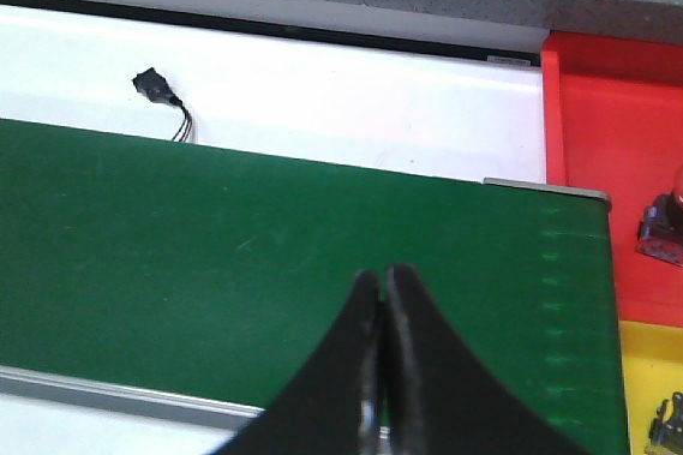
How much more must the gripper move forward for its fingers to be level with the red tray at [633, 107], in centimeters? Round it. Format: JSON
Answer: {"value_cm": 37}
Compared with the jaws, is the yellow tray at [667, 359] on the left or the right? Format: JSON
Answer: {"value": "right"}
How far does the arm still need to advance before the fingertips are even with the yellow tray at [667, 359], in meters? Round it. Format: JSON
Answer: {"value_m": 0.20}
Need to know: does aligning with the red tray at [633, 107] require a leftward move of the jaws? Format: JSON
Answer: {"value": false}
